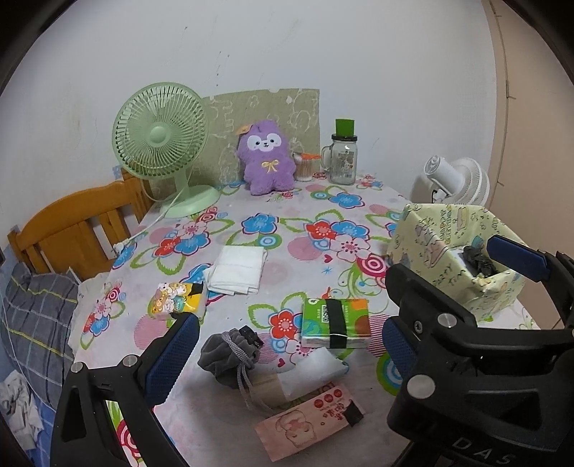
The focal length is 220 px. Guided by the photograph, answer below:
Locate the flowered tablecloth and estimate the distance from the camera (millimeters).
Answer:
(294, 212), 473 millimeters

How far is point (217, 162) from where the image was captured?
61.8cm

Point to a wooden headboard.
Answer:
(72, 230)

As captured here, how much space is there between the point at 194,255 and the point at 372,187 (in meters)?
0.50

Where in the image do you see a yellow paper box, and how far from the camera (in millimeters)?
(448, 252), 184 millimeters

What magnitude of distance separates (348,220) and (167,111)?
1.430 ft

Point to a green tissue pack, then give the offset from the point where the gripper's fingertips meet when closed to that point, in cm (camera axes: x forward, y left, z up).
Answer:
(335, 323), offset (8.7, -4.8, -4.0)

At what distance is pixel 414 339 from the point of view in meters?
0.07

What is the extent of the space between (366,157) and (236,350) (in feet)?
2.48

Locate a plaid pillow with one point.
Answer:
(32, 316)

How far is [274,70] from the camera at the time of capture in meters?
0.49

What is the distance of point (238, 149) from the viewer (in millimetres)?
557

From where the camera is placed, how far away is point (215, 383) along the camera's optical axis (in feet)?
0.62

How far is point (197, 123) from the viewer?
14.70 inches

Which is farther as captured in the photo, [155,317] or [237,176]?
[237,176]

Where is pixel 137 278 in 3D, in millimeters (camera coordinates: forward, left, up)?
(318, 267, -48)

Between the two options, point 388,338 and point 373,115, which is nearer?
point 388,338

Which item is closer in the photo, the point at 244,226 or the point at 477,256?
the point at 477,256

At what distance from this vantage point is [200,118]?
0.37 metres

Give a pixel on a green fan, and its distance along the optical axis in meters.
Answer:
[161, 144], 0.350 meters

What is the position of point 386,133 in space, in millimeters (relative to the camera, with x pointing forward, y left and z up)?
(672, -355, 429)

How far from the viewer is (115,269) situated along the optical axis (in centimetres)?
33.9

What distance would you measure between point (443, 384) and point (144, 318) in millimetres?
331
